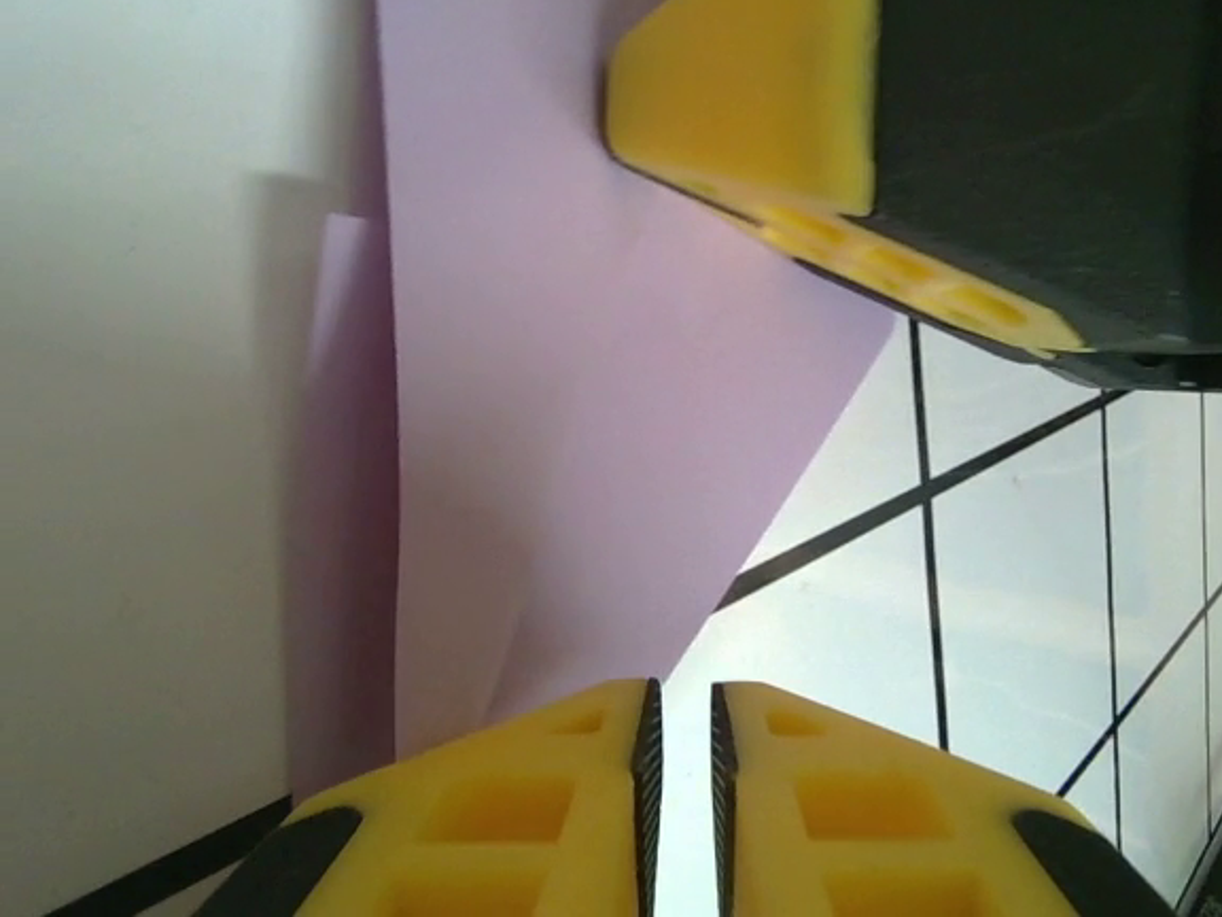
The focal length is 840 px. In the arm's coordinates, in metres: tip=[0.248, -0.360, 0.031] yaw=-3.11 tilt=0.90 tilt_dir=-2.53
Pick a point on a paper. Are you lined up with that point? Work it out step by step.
Paper: at (624, 376)
Where the gripper would land if lowered vertically: (570, 676)
Error right in the picture ≈ 0.009 m
Error up in the picture ≈ 0.039 m
Picture right, in the arm's axes = (cos(yaw), sin(yaw)) = (cos(-3.11), sin(-3.11)) = (-1.000, -0.032)
Picture up, in the arm's axes = (-sin(yaw), cos(yaw)) = (0.032, -1.000)
Move = error right · picture right + error up · picture up = 0.009 · (-1.000, -0.032) + 0.039 · (0.032, -1.000) = (-0.008, -0.039) m
Target = tip + move = (0.248, -0.360) + (-0.008, -0.039) = (0.240, -0.399) m
Distance to move = √((-0.008)² + (-0.039)²) = 0.040 m
Lined up (within 0.02 m)? 0.040 ≥ 0.02, so no
